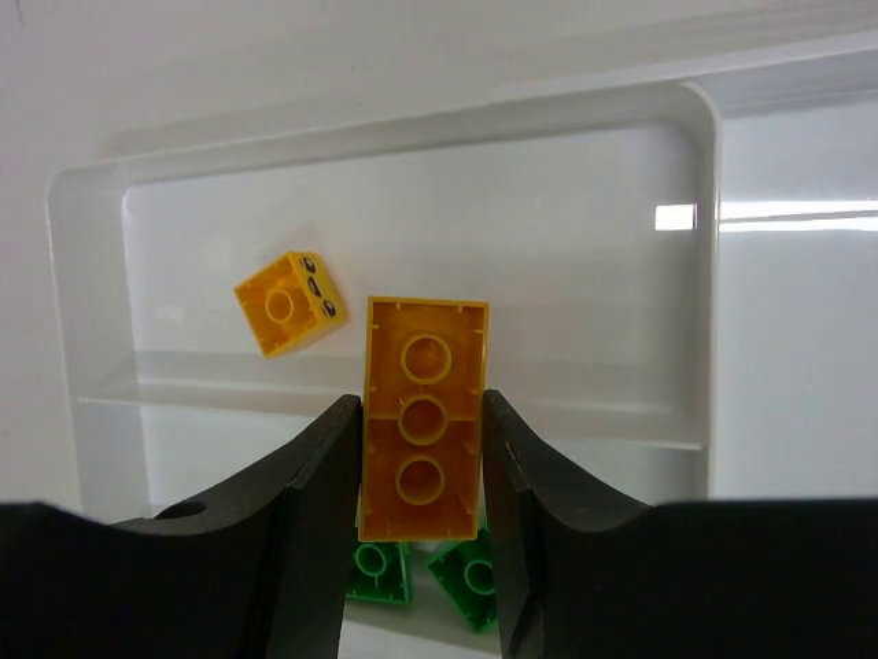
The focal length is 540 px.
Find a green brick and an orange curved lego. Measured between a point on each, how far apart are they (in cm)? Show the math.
Green brick: at (461, 566), depth ≈ 19.6 cm
Orange curved lego: at (425, 343), depth ≈ 14.1 cm
Difference in the image plane ≈ 8.3 cm
Depth difference = 19.6 − 14.1 = 5.5 cm
Straight-line distance = √(difference in the image plane² + depth difference²) = √(8.3² + 5.5²) = 10.0 cm
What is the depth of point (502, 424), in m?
0.113
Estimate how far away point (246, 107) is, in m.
0.233
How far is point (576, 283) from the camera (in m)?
0.191
